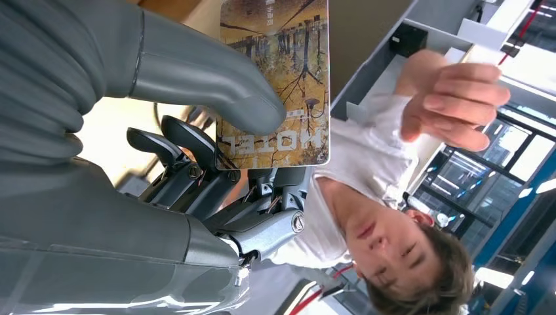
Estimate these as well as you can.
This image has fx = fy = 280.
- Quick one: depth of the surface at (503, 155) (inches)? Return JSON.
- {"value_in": 171.1}
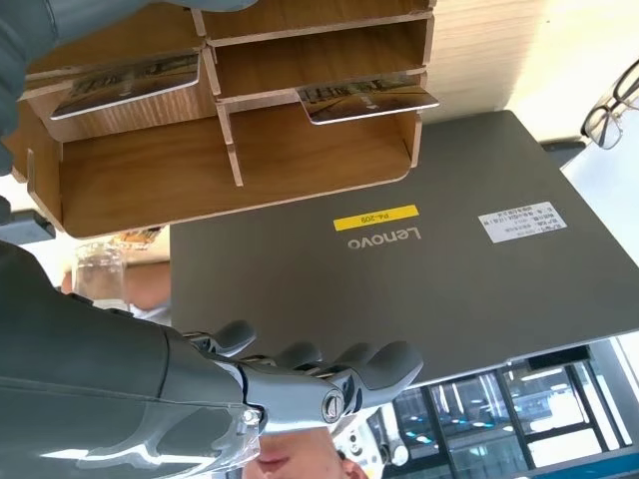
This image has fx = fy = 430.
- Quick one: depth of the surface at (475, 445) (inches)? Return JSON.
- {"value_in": 186.8}
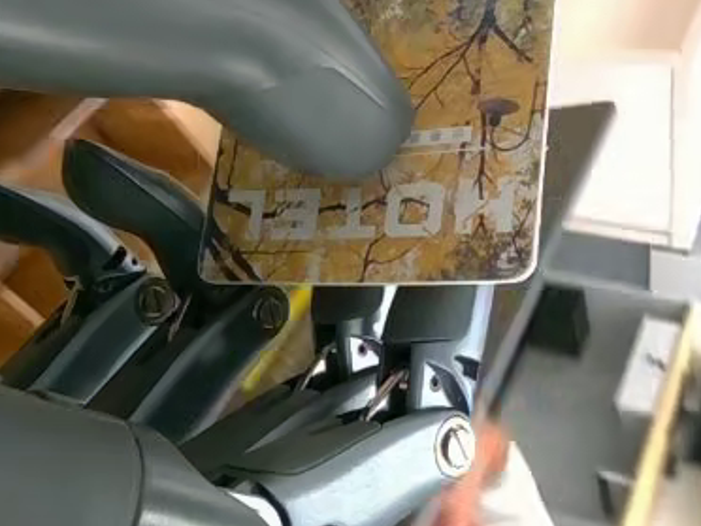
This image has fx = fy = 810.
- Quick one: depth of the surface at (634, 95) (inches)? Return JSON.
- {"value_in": 26.2}
